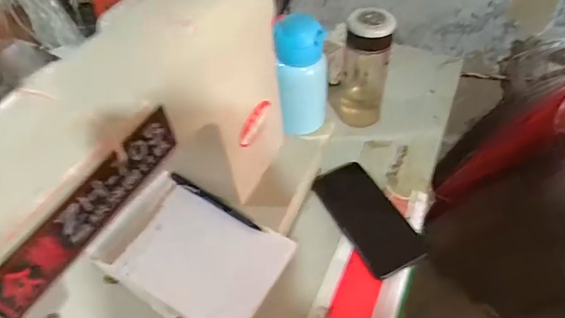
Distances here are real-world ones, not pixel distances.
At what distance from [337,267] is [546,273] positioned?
54.0 centimetres

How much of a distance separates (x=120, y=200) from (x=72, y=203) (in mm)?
41

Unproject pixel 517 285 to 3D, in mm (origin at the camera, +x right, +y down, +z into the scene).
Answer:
(510, 274, 858)

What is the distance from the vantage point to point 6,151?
0.248 metres

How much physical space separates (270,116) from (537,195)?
59.0cm

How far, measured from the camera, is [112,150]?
27.6 cm

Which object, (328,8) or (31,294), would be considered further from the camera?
(328,8)

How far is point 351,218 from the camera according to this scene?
56.9 cm

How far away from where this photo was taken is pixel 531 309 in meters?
0.829

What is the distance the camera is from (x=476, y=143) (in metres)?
0.954

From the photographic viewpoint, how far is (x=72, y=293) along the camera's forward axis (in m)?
0.430

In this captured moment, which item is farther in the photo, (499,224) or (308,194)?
(499,224)

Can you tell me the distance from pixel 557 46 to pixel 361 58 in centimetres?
39.2

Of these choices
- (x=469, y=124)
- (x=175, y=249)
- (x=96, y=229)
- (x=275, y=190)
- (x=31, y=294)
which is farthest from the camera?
(x=469, y=124)

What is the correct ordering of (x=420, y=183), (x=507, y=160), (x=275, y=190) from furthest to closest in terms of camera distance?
1. (x=507, y=160)
2. (x=420, y=183)
3. (x=275, y=190)

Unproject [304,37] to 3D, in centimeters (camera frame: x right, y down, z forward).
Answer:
(2.9, -16.0, 53.0)

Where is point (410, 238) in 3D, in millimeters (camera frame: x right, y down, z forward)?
(159, 99, 493)

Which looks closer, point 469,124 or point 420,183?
point 420,183

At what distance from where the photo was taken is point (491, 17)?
78.4cm

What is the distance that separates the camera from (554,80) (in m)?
0.773

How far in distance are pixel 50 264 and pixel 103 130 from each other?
9.1cm

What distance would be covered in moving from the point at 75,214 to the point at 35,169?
0.123 feet

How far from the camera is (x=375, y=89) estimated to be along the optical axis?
608mm
